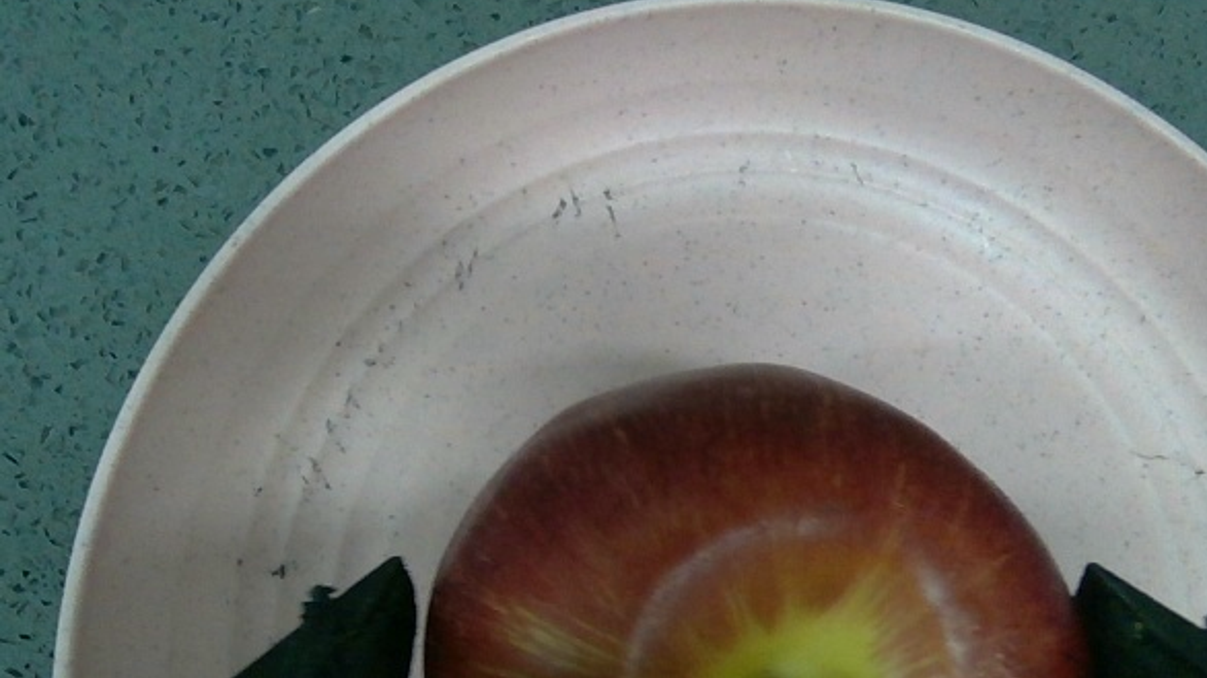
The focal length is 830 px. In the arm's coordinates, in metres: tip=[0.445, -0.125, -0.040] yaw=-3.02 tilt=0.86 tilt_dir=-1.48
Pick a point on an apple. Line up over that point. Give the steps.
Apple: pixel (756, 666)
Where the gripper would land: (740, 592)
Offset right in the image ≈ -0.001 m
Offset up in the image ≈ -0.011 m
Image right, in the arm's axes = (cos(yaw), sin(yaw)) = (cos(-3.02), sin(-3.02)) = (-0.993, -0.121)
Image up, in the arm's axes = (-sin(yaw), cos(yaw)) = (0.121, -0.993)
Move = offset right * image right + offset up * image up = -0.001 * (-0.993, -0.121) + (-0.011) * (0.121, -0.993) = (0.000, 0.011) m
New position = tip + move = (0.445, -0.125) + (0.000, 0.011) = (0.445, -0.114) m
Length of the move = sqrt(0.000^2 + 0.011^2) = 0.011 m
Lined up already (within 0.02 m)? 0.011 < 0.02, so yes
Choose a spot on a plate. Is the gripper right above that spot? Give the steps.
Plate: pixel (872, 194)
Where the gripper would land: (740, 592)
Offset right in the image ≈ 0.034 m
Offset up in the image ≈ 0.086 m
Image right, in the arm's axes = (cos(yaw), sin(yaw)) = (cos(-3.02), sin(-3.02)) = (-0.993, -0.121)
Image up, in the arm's axes = (-sin(yaw), cos(yaw)) = (0.121, -0.993)
Move = offset right * image right + offset up * image up = 0.034 * (-0.993, -0.121) + 0.086 * (0.121, -0.993) = (-0.023, -0.090) m
New position = tip + move = (0.445, -0.125) + (-0.023, -0.090) = (0.422, -0.215) m
Length of the move = sqrt((-0.023)^2 + (-0.090)^2) = 0.093 m
Lined up (within 0.02 m)? 0.093 >= 0.02, so no
